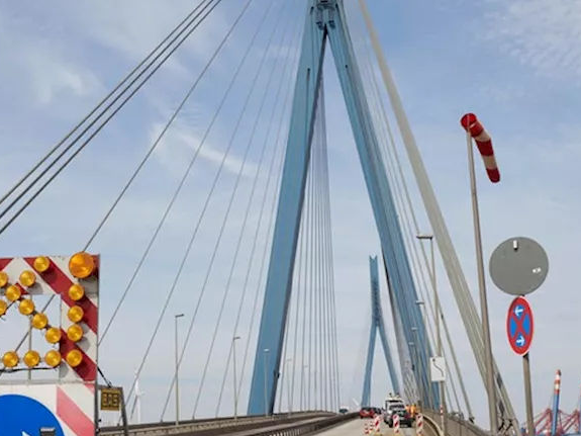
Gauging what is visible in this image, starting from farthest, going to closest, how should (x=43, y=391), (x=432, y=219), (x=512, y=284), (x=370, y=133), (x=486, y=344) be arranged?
(x=370, y=133), (x=432, y=219), (x=486, y=344), (x=43, y=391), (x=512, y=284)

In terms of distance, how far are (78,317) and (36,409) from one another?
115 cm

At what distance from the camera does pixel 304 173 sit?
47439 millimetres

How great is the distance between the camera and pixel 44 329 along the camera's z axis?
1086 cm

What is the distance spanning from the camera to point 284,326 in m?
52.4

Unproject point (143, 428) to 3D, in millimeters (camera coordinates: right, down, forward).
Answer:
(-7839, 11231, 49988)

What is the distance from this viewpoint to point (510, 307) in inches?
382

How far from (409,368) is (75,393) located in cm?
6705

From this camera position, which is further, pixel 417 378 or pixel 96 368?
pixel 417 378

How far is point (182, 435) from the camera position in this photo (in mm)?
40975

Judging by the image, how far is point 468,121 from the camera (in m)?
10.9

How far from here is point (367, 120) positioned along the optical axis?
1755 inches

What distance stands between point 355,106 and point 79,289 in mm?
35155

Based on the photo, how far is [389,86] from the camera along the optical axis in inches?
1424

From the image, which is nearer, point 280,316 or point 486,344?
point 486,344

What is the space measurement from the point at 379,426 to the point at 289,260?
18.3 meters

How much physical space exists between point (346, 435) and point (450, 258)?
36880 millimetres

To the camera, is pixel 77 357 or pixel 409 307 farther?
pixel 409 307

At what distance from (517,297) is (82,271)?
4927 mm

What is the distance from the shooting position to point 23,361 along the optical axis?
10889mm

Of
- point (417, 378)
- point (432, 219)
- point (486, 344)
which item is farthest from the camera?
point (417, 378)

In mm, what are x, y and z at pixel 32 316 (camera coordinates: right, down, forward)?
(-3024, 1152, 10898)

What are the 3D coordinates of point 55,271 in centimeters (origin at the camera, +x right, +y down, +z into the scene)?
(-280, 64, 1104)
